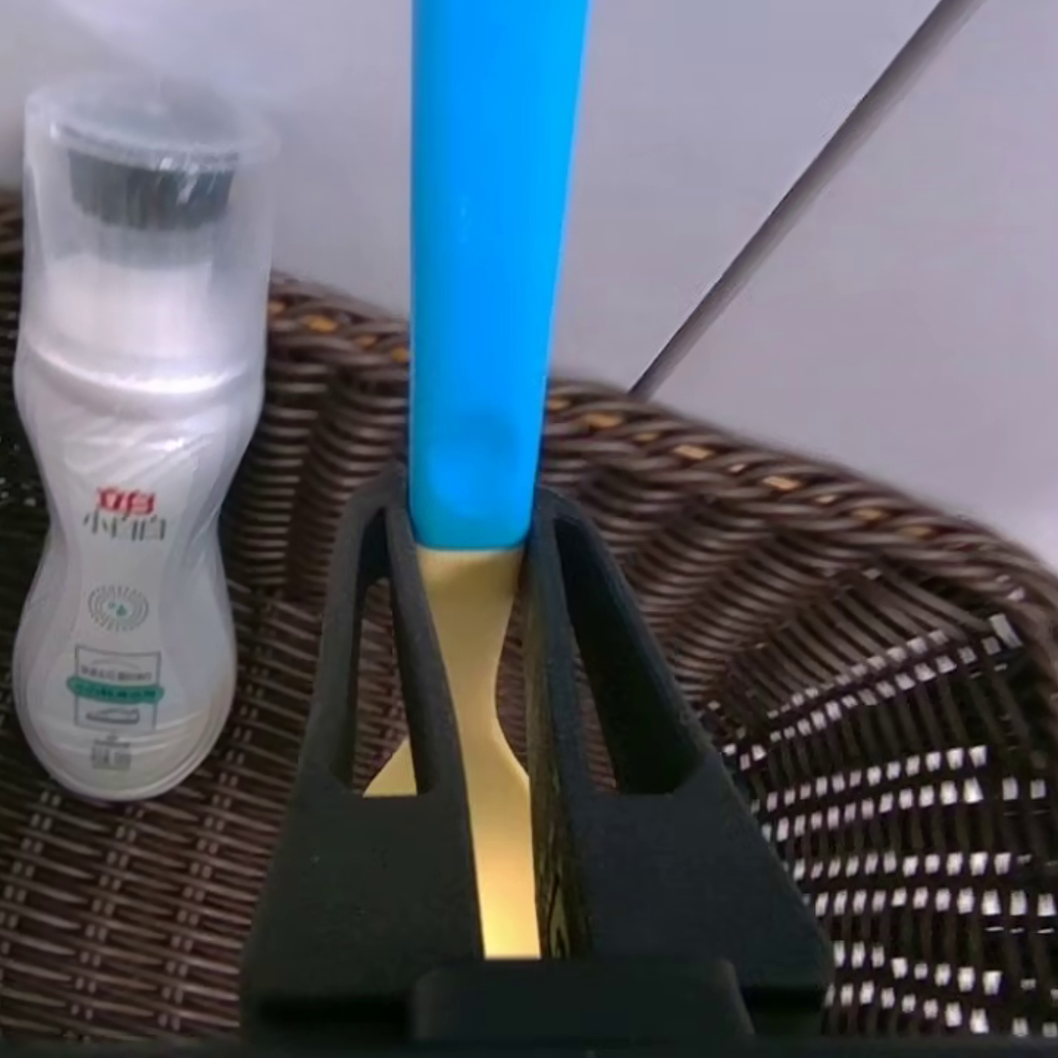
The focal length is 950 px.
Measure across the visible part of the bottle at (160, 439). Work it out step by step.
Real size ≈ 3.8 cm
Opposite edges: (28, 433), (245, 443)
Size in the image = √((245 - 28)² + (443 - 433)²) = 217 px
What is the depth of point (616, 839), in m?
0.079
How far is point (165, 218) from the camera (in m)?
0.143
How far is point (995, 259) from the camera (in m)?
0.154
